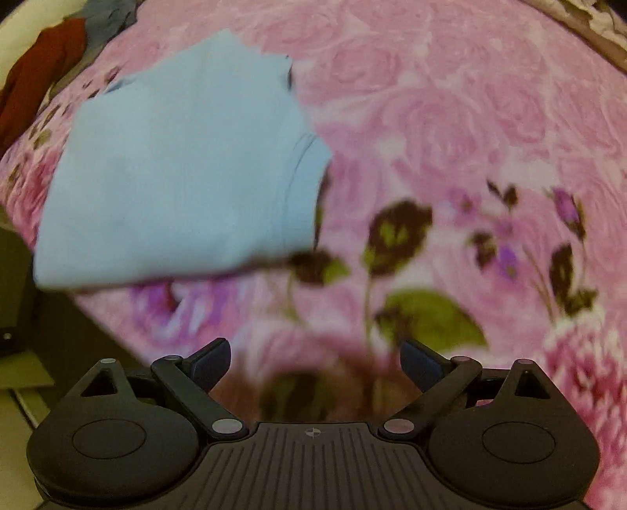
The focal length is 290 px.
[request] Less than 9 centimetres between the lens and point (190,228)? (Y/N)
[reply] N
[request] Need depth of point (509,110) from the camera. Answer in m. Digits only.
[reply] 0.207
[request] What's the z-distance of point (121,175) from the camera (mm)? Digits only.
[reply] 187
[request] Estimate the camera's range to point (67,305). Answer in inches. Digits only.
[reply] 8.8
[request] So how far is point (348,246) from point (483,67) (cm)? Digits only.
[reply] 26.8
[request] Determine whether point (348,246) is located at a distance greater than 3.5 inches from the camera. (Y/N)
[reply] Y
